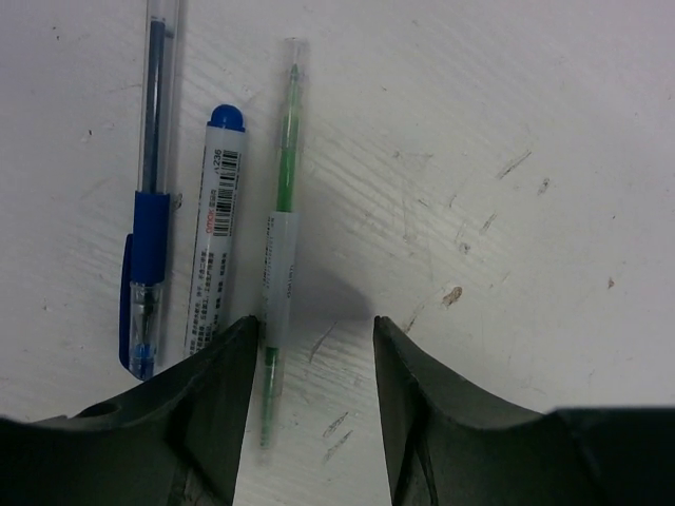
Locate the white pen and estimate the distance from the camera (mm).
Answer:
(211,253), 131 mm

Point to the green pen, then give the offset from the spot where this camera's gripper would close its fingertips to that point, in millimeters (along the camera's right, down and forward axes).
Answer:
(281, 179), offset (-13, -50, -10)

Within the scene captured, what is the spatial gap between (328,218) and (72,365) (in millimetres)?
105

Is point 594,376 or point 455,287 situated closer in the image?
point 455,287

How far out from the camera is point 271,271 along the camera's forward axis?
146 mm

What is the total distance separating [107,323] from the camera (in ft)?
0.467

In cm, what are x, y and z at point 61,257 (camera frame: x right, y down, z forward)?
(-9.3, 0.0, 13.5)

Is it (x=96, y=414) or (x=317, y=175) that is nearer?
(x=96, y=414)

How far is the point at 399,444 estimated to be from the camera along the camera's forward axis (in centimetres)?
9.6

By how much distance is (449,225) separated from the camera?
0.152 meters

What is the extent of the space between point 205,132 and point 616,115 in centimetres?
14.8

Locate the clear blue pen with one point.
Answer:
[156, 105]

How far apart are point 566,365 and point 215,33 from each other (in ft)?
0.609

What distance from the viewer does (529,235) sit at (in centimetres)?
15.8

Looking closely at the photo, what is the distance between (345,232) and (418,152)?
0.124 feet

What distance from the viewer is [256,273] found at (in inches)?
5.74

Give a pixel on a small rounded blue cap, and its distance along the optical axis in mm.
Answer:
[226, 116], 123 mm

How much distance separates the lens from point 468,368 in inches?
6.67

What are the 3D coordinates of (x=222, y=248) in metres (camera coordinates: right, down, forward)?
(-0.039, -0.003, 0.132)

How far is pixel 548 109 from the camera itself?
14.7 cm

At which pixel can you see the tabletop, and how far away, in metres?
(506, 158), 0.149 metres

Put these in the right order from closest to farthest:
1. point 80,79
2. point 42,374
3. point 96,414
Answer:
point 96,414
point 80,79
point 42,374
